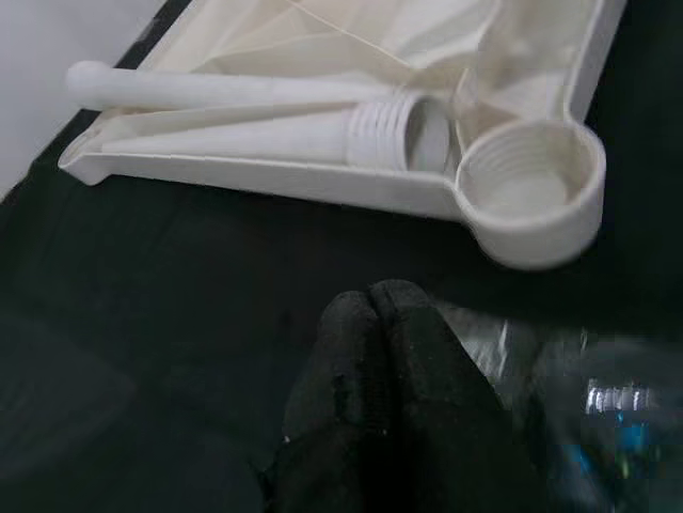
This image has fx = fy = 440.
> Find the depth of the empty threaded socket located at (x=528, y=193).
18.6 centimeters
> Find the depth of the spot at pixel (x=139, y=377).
28.2 centimeters
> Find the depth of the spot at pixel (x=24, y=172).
57.1 centimeters
